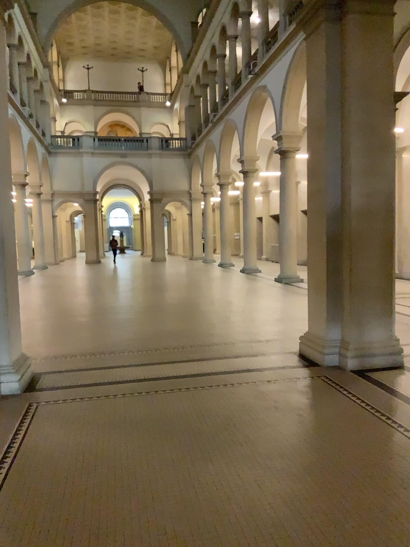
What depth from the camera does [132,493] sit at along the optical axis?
9.00 feet

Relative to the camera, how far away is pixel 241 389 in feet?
14.9

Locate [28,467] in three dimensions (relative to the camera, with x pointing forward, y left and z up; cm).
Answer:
(307, 119, -135)

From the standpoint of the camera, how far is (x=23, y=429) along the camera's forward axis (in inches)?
144

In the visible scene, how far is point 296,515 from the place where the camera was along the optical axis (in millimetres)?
2490

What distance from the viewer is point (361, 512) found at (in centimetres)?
249

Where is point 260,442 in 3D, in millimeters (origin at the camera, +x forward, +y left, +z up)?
(3373, -419, -1297)

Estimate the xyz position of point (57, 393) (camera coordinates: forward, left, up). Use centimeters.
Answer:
(446, 144, -123)

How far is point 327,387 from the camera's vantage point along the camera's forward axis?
4.52 m

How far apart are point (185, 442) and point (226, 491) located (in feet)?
2.36

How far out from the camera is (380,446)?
3.26 meters

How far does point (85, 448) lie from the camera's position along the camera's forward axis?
10.9ft

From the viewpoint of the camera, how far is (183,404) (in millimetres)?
4195

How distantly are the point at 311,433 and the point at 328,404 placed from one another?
2.18 ft
